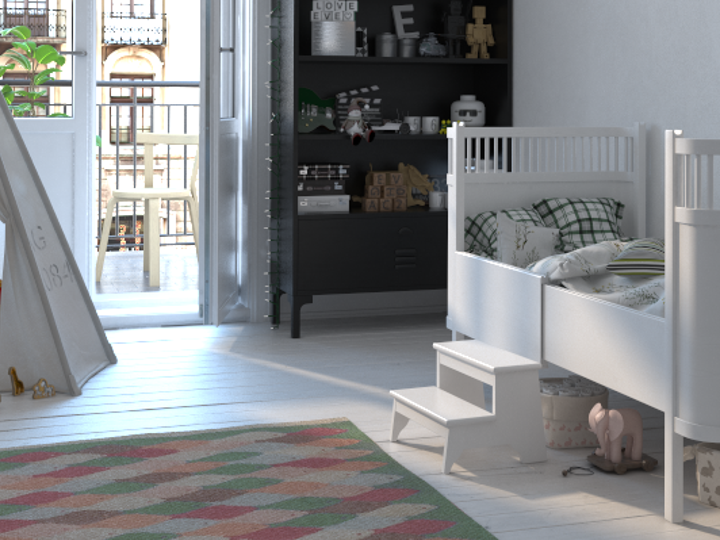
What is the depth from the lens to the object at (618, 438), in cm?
292.3
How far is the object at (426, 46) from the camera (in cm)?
487.7
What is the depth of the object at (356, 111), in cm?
490.2
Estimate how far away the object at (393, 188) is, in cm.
491.1
